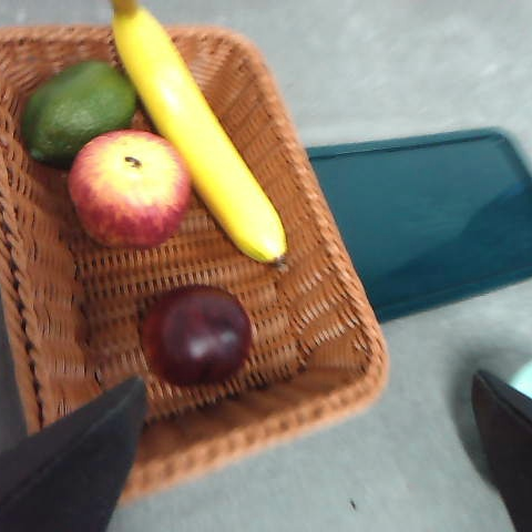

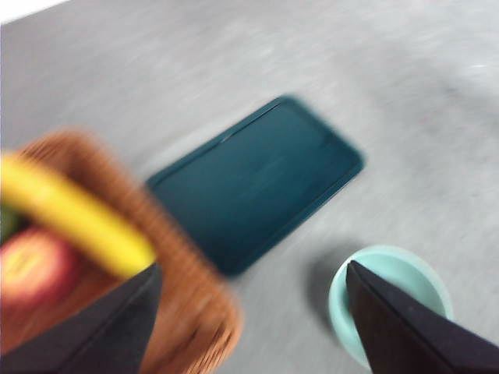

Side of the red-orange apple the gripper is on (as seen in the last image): right
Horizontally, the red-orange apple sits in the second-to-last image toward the left.
